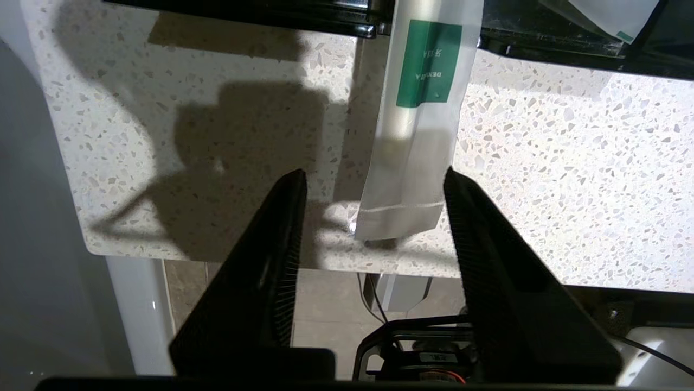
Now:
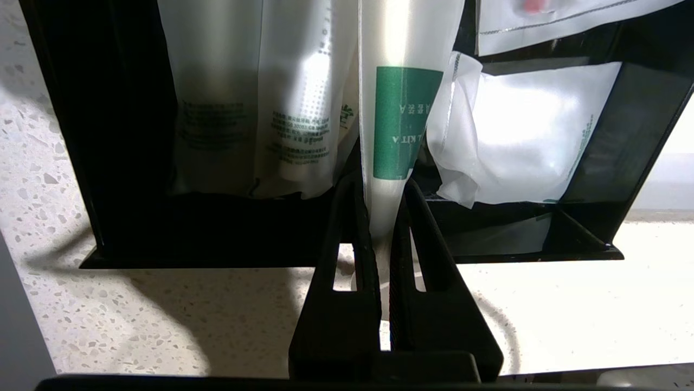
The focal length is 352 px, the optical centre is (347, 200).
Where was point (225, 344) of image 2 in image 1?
[247, 199]
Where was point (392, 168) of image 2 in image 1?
moved
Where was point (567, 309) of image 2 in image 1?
[619, 209]
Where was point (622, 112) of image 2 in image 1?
out of view
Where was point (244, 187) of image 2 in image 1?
out of view
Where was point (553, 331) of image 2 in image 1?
[599, 235]
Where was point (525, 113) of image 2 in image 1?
out of view
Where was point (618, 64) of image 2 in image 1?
out of view
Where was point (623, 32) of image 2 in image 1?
out of view
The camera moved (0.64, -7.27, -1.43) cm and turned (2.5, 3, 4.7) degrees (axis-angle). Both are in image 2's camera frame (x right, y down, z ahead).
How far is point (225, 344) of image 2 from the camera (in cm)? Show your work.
In image 1: (247, 199)
Lens distortion: small
With the camera's turn undone = (247, 199) rotated by (-2.5, -3, -4.7) degrees = (228, 224)
Shift in y = 224 - 344 = -120 px
Pixels from centre = 224 - 200 = 24 px
Depth = (focal length · move down - pixels from centre · move ahead) / shift = (352 · (-7.27) - 24 · (-1.43)) / (-120) = (-2559.04 - (-34.32)) / (-120) = -2524.72 / (-120) = 21.0 cm
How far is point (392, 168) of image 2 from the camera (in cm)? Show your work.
In image 1: it moved, so can't triangulate
Estimated depth ≈ 9.8 cm
